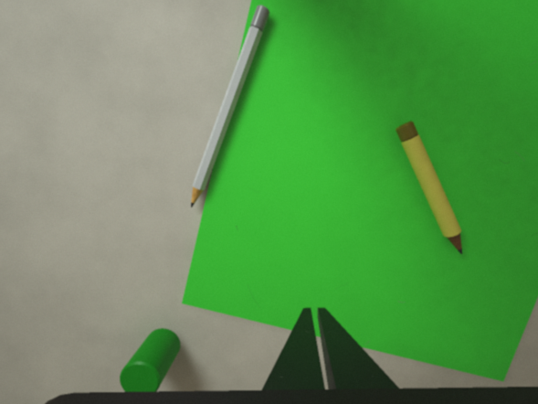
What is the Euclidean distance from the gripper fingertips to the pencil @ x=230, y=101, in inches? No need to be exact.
6 inches.

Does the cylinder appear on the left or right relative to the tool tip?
Left.

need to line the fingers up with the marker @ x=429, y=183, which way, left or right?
Right.

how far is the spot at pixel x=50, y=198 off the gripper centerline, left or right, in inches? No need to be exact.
7 inches to the left.

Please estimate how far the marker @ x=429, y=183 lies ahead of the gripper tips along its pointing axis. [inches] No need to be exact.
4 inches.

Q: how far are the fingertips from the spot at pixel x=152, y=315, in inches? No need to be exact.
7 inches.

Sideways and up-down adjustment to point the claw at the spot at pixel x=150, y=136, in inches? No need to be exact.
4 inches to the left, 3 inches up.

